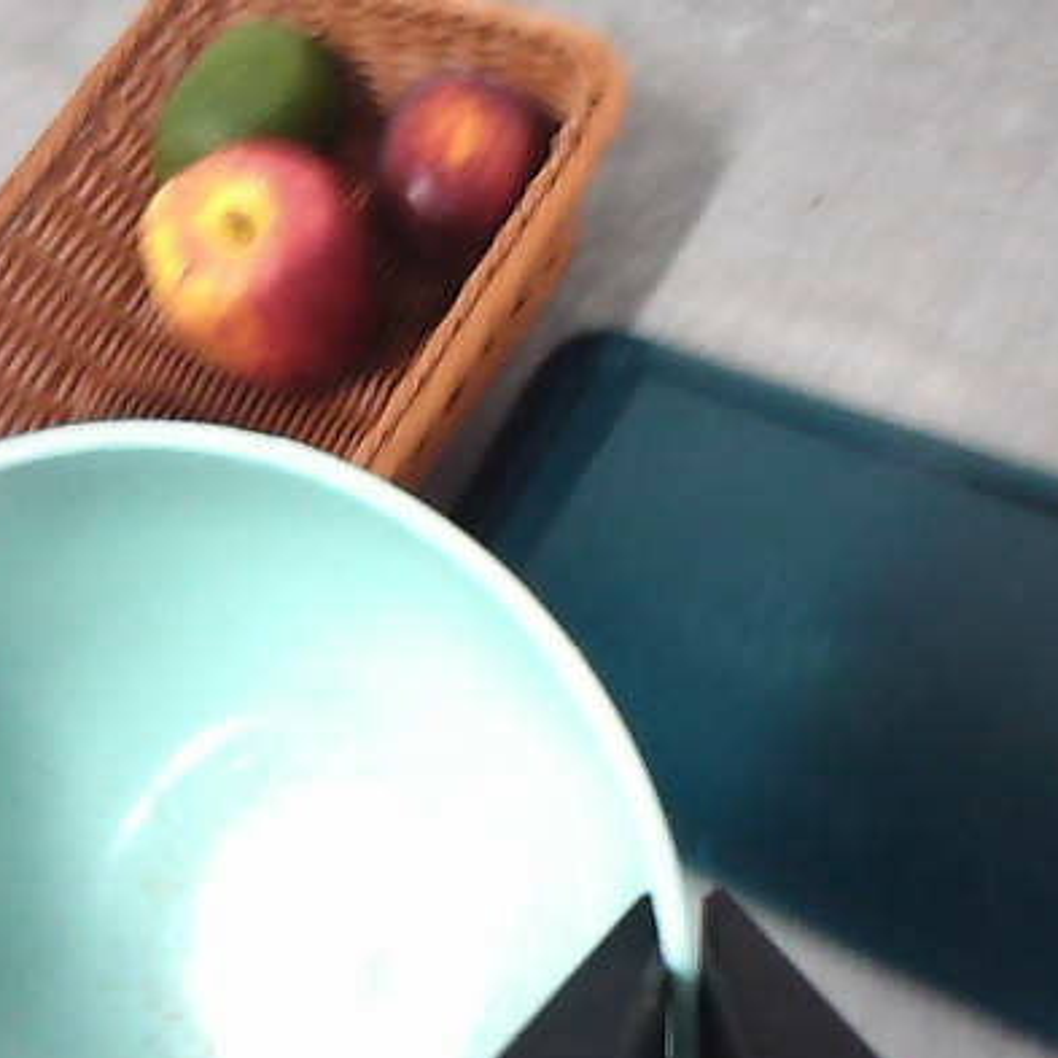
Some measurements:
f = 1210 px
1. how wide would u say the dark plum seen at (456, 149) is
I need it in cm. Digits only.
4.9
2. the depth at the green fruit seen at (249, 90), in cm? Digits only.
41.2
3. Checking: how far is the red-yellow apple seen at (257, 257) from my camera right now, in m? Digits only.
0.376
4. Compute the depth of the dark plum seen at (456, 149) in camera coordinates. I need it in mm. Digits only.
385
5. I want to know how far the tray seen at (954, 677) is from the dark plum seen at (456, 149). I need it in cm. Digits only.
22.7
